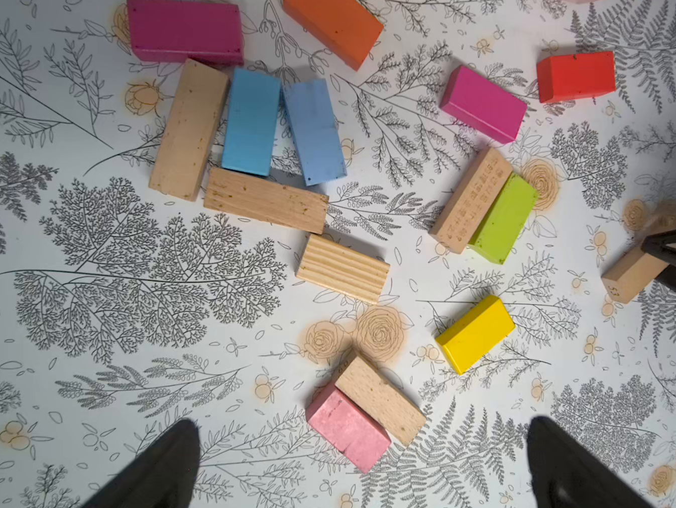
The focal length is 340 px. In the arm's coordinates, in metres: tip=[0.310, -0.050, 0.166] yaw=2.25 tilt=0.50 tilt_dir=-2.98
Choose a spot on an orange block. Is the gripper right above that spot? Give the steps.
Orange block: pixel (321, 7)
Spot straight below the gripper: (303, 308)
Offset right in the image ~ 0.010 m
Offset up in the image ~ 0.183 m
Image right, in the arm's axes = (cos(yaw), sin(yaw)) = (cos(2.25), sin(2.25)) = (-0.628, 0.778)
Image up, in the arm's axes = (-sin(yaw), cos(yaw)) = (-0.778, -0.628)
Move = offset right * image right + offset up * image up = 0.010 * (-0.628, 0.778) + 0.183 * (-0.778, -0.628) = (-0.149, -0.107) m
Goal = tip + move = (0.310, -0.050) + (-0.149, -0.107) = (0.161, -0.157) m
Length of the move = sqrt((-0.149)**2 + (-0.107)**2) = 0.183 m
Lined up (within 0.02 m)? 0.183 >= 0.02, so no
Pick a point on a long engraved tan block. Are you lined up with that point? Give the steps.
Long engraved tan block: pixel (244, 195)
Spot straight below the gripper: (303, 308)
Offset right in the image ~ -0.037 m
Offset up in the image ~ 0.071 m
Image right, in the arm's axes = (cos(yaw), sin(yaw)) = (cos(2.25), sin(2.25)) = (-0.628, 0.778)
Image up, in the arm's axes = (-sin(yaw), cos(yaw)) = (-0.778, -0.628)
Move = offset right * image right + offset up * image up = -0.037 * (-0.628, 0.778) + 0.071 * (-0.778, -0.628) = (-0.032, -0.073) m
Goal = tip + move = (0.310, -0.050) + (-0.032, -0.073) = (0.278, -0.123) m
Length of the move = sqrt((-0.032)**2 + (-0.073)**2) = 0.080 m
Lined up (within 0.02 m)? 0.080 >= 0.02, so no
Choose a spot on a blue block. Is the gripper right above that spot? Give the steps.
Blue block: pixel (308, 95)
Spot straight below the gripper: (303, 308)
Offset right in the image ~ 0.002 m
Offset up in the image ~ 0.132 m
Image right, in the arm's axes = (cos(yaw), sin(yaw)) = (cos(2.25), sin(2.25)) = (-0.628, 0.778)
Image up, in the arm's axes = (-sin(yaw), cos(yaw)) = (-0.778, -0.628)
Move = offset right * image right + offset up * image up = 0.002 * (-0.628, 0.778) + 0.132 * (-0.778, -0.628) = (-0.104, -0.081) m
Goal = tip + move = (0.310, -0.050) + (-0.104, -0.081) = (0.206, -0.131) m
Length of the move = sqrt((-0.104)**2 + (-0.081)**2) = 0.132 m
Lined up (within 0.02 m)? 0.132 >= 0.02, so no
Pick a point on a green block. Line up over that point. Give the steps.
Green block: pixel (495, 235)
Spot straight below the gripper: (303, 308)
Offset right in the image ~ 0.141 m
Offset up in the image ~ 0.047 m
Image right, in the arm's axes = (cos(yaw), sin(yaw)) = (cos(2.25), sin(2.25)) = (-0.628, 0.778)
Image up, in the arm's axes = (-sin(yaw), cos(yaw)) = (-0.778, -0.628)
Move = offset right * image right + offset up * image up = 0.141 * (-0.628, 0.778) + 0.047 * (-0.778, -0.628) = (-0.125, 0.080) m
Goal = tip + move = (0.310, -0.050) + (-0.125, 0.080) = (0.185, 0.030) m
Length of the move = sqrt((-0.125)**2 + 0.080**2) = 0.148 m
Lined up before the move (within 0.02 m)? 0.148 >= 0.02, so no
